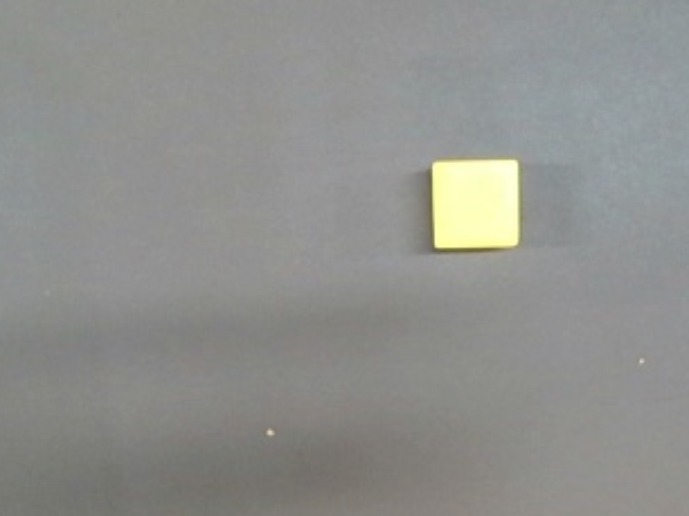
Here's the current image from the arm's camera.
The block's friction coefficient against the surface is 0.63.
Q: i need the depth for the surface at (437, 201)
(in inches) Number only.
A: 19.9
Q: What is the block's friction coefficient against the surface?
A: The block's friction coefficient against the surface is 0.63.
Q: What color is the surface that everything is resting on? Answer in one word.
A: Gray
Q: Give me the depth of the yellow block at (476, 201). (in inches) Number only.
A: 19.8
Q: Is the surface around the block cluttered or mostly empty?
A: Mostly empty
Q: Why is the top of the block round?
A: It's not round; it's square.
